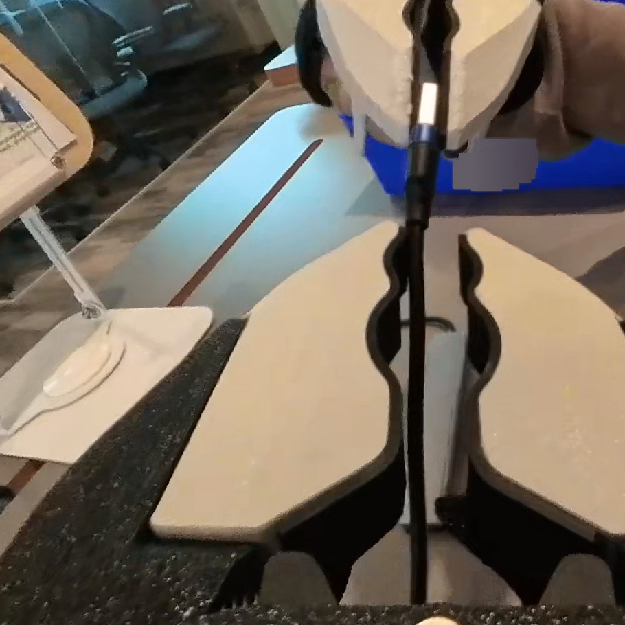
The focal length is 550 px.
<question>What depth would a depth sensor at the camera report for pixel 583,241?</question>
<answer>39.9 cm</answer>
<question>How far does pixel 397,263 lie from the point of view of this shot?</question>
<answer>11.5 cm</answer>
<question>From this vantage point, how far off is pixel 243,388?</question>
<answer>8.6 cm</answer>
<question>What distance is pixel 534,15 from the camera at?</question>
<answer>13.9 cm</answer>
<question>Answer this for the image: pixel 240,375 closer to the camera than pixel 27,172?</question>
<answer>Yes</answer>
<question>how far apart pixel 243,388 and pixel 240,375</question>
<answer>0.3 cm</answer>
<question>Distance of pixel 134,297 from the lens?</question>
<answer>66.5 cm</answer>
